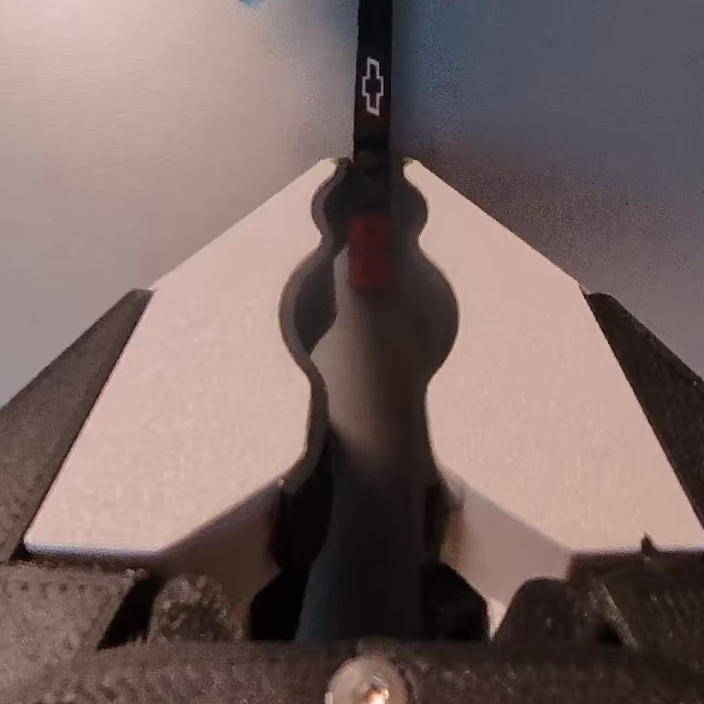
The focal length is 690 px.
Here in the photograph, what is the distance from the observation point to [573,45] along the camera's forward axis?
149 mm

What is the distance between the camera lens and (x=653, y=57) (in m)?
0.147

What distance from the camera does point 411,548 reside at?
0.479ft

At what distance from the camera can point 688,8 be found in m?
0.146

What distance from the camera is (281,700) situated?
0.056m
